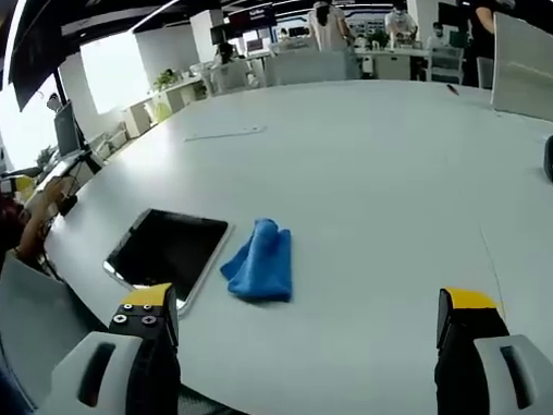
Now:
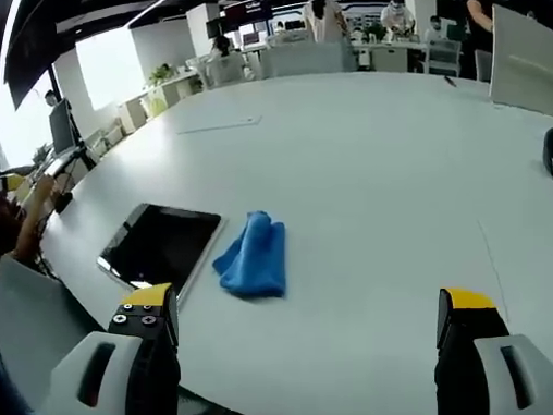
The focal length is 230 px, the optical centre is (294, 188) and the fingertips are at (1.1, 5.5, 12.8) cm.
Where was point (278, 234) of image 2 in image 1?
[284, 241]
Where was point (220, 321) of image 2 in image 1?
[227, 325]
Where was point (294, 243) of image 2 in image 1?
[300, 249]
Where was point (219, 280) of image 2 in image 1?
[227, 285]
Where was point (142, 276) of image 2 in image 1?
[150, 280]
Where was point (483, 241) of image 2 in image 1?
[483, 247]
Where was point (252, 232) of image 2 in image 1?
[259, 239]
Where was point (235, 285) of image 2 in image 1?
[243, 290]
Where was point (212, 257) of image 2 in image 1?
[220, 263]
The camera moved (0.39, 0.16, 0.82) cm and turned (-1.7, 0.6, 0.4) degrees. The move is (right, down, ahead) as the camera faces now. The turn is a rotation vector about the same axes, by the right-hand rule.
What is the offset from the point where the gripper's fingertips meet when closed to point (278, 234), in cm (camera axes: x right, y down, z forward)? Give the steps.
Match in image 1: (284, 241)
Lens distortion: small
Corrected for the turn = (284, 241) rotated by (1.7, -0.6, -0.4) degrees = (282, 234)
Disparity in x = 282 − 278 = 4 px, too small to triangulate
Estimated depth ≈ 27.5 cm
Right of the camera ≈ -2.0 cm
Down from the camera ≈ 5.7 cm
Offset = (right, down, depth) − fingertips = (-2.0, 5.7, 27.5) − (1.1, 5.5, 12.8) = (-3.1, 0.2, 14.7) cm
Between the fingers? no
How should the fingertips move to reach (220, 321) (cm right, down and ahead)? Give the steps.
Match in image 1: (227, 325)
Lens distortion: too large to triangulate
Estimated depth ≈ 20.1 cm
Right of the camera ≈ -7.7 cm
Down from the camera ≈ 13.9 cm
Offset = (right, down, depth) − fingertips = (-7.7, 13.9, 20.1) − (1.1, 5.5, 12.8) = (-8.8, 8.4, 7.3) cm
Between the fingers? no
